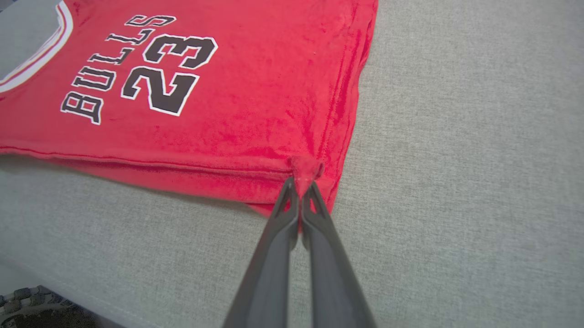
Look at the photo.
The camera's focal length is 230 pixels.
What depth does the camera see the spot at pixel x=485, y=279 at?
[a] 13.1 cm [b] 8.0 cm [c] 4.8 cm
a
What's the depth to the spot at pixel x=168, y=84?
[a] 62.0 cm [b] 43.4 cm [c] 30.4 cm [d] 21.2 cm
d
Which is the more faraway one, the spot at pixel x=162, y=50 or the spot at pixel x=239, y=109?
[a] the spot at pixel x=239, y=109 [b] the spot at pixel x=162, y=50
b
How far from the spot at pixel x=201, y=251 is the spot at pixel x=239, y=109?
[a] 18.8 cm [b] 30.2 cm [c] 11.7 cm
c
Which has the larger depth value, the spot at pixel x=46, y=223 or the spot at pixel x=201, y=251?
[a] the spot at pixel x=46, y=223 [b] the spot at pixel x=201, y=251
a
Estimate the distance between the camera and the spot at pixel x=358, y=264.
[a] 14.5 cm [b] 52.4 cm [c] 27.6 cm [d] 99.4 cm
a
